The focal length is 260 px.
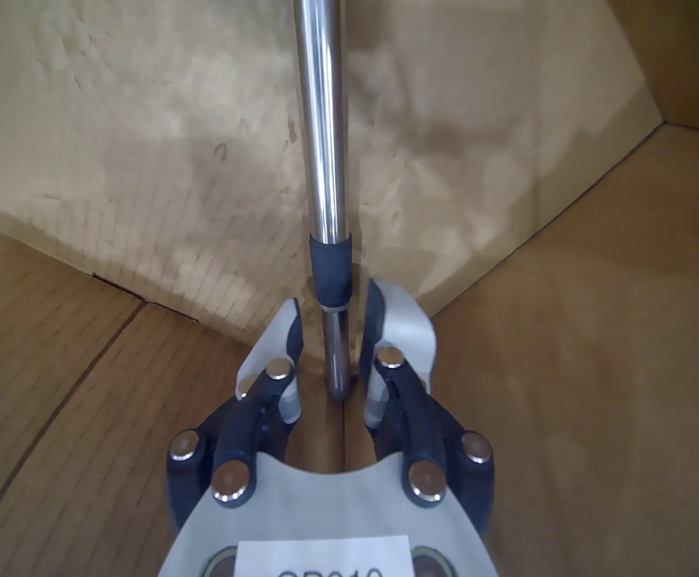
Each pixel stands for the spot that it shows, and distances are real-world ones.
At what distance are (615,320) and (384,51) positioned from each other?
0.11 m

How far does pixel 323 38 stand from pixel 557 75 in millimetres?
82

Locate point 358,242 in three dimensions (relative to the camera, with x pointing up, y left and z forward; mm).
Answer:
(19, -8, 125)

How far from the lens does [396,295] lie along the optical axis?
9.9cm

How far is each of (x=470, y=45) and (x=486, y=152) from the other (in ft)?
0.12

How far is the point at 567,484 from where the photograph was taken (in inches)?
2.67

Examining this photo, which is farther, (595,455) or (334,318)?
(334,318)

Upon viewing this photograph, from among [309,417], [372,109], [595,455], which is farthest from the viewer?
[309,417]

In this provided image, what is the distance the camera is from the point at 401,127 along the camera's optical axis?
0.10 meters

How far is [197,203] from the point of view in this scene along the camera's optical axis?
0.11m

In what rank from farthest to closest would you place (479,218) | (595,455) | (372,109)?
(479,218), (372,109), (595,455)

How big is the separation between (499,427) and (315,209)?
101mm

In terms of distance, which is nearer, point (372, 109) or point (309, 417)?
point (372, 109)

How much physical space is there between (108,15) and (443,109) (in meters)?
0.11

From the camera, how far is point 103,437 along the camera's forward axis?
0.11 metres

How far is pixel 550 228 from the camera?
0.374 ft

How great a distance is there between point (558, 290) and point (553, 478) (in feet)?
0.21

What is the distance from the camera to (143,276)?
13.8cm

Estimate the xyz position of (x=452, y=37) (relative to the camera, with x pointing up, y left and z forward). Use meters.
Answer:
(0.078, -0.035, 0.078)

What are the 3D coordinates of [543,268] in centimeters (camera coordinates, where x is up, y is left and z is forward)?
(0.6, -8.5, 10.8)

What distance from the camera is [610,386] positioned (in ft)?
0.23

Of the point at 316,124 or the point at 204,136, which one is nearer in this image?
the point at 316,124

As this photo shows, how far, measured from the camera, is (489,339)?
0.374ft
